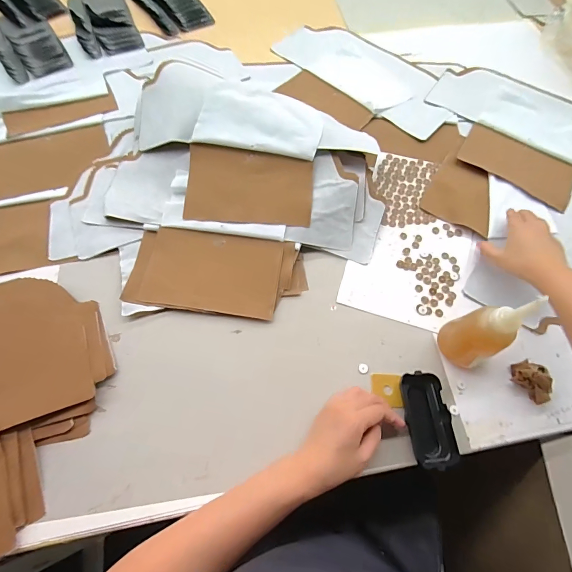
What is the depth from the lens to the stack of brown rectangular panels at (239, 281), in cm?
52.2
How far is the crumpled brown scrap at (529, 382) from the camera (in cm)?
44.6
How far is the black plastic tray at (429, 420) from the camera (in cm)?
42.7
